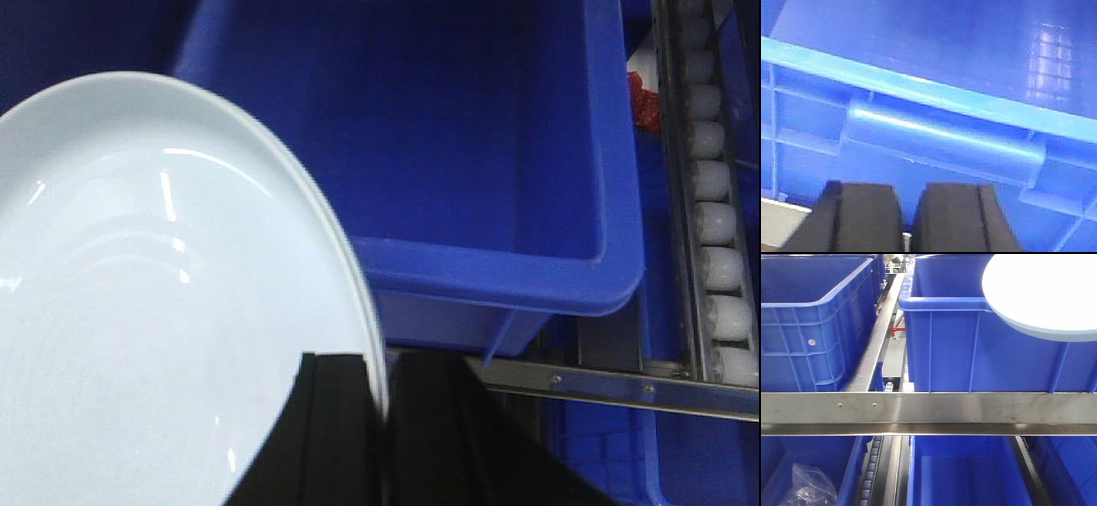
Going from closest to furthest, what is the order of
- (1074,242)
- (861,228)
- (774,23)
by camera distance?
(861,228), (1074,242), (774,23)

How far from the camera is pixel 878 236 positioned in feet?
0.342

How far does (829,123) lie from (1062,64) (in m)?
0.273

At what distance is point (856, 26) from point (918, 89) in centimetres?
24.3

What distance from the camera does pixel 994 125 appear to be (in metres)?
0.315

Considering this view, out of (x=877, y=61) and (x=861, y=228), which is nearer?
(x=861, y=228)

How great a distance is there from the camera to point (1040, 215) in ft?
1.238

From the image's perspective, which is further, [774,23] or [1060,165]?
[774,23]

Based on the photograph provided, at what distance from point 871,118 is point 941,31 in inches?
9.84

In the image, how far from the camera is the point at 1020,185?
1.093ft

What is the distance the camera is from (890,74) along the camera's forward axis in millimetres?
306

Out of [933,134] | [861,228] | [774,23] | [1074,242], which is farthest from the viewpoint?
[774,23]

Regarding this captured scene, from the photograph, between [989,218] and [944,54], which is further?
[944,54]

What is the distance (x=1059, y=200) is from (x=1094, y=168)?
40mm

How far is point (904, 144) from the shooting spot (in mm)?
325

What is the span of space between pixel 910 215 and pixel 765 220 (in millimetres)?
108

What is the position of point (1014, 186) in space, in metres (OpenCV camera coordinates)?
(0.048, 0.033, 0.356)

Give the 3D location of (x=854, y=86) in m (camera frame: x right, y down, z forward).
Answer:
(-0.036, -0.020, 0.302)

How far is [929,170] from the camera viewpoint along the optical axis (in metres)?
0.351

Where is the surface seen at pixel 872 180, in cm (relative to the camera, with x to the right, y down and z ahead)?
(-3.4, 3.2, 37.6)

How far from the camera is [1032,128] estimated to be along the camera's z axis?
0.306 metres

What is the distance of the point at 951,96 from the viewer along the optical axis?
30.5cm
